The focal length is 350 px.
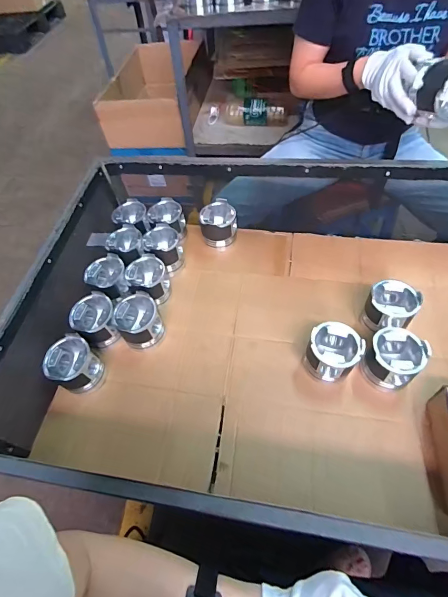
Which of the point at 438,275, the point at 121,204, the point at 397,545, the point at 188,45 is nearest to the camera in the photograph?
the point at 397,545

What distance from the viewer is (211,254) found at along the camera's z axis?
3.272 feet

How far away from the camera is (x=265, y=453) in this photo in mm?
689

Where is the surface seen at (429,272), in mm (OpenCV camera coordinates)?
(524, -66, 903)

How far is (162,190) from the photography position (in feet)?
5.563

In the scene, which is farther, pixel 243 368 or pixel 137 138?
pixel 137 138

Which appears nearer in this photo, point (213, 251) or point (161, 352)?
point (161, 352)

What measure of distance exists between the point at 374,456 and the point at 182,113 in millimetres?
1291

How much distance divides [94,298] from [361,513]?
671 millimetres

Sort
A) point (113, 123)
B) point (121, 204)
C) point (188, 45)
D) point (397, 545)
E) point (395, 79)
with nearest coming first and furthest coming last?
point (397, 545), point (395, 79), point (121, 204), point (113, 123), point (188, 45)

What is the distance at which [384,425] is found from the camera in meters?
0.704

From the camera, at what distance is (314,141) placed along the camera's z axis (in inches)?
39.74

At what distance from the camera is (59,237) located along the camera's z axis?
766mm

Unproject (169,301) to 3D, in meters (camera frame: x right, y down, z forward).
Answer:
(-0.140, 0.007, 0.888)

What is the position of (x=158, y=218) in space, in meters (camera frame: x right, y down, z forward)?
(-0.187, -0.228, 0.981)

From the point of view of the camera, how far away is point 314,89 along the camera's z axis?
88.1cm

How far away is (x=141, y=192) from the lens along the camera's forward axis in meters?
1.696

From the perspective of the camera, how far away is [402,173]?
0.812m

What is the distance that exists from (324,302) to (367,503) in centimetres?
42.2

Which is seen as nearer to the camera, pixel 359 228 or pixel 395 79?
pixel 395 79

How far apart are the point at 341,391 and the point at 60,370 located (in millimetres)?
601

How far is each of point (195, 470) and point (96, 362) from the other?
0.299m

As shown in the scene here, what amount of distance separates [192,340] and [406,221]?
1.265m
